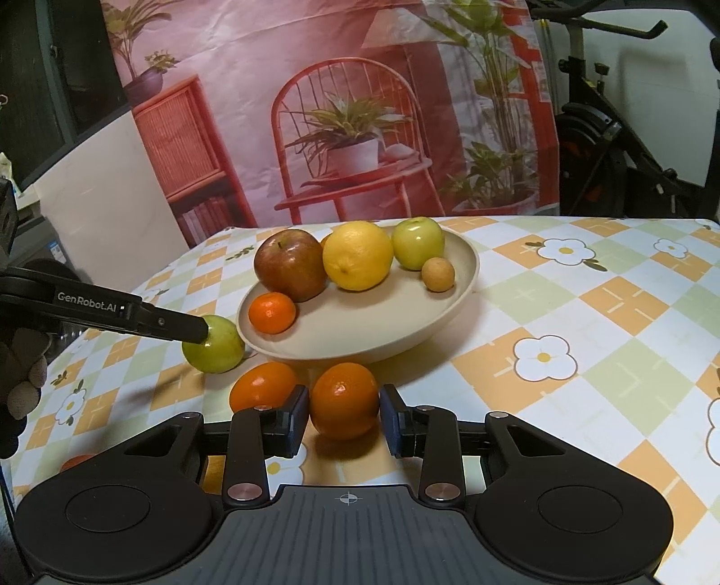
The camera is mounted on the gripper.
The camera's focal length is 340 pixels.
From the viewpoint of this photo, the small orange mandarin near (271,313) is 0.255 m away.
The distance between the lens and the yellow lemon is 0.250 m.
To fit around the small orange mandarin near (271,313), the fingers should spread 0.039 m.
The breadth of the yellow lemon is about 0.056 m.
The small green apple near (221,352) is at a depth of 0.235 m.
